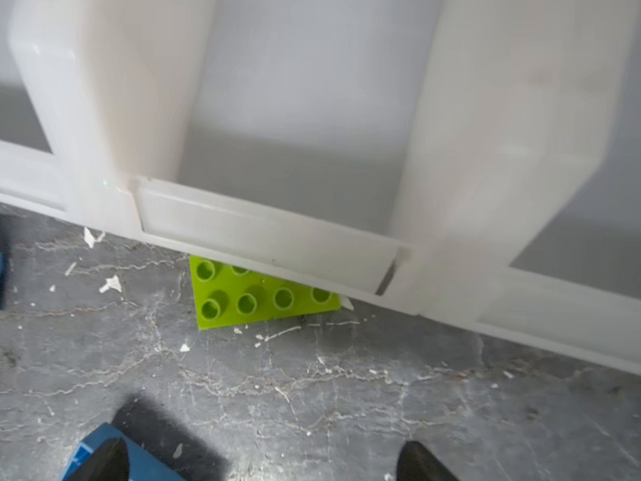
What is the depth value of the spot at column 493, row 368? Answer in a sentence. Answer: The distance from the camera to the spot at column 493, row 368 is 159 mm.
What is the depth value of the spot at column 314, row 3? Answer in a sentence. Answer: The distance from the camera to the spot at column 314, row 3 is 162 mm.
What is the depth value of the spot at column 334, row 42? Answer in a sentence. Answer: The distance from the camera to the spot at column 334, row 42 is 162 mm.
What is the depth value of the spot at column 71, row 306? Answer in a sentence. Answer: The distance from the camera to the spot at column 71, row 306 is 146 mm.
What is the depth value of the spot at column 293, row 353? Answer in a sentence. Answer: The distance from the camera to the spot at column 293, row 353 is 153 mm.
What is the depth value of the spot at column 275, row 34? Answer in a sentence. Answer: The distance from the camera to the spot at column 275, row 34 is 160 mm.
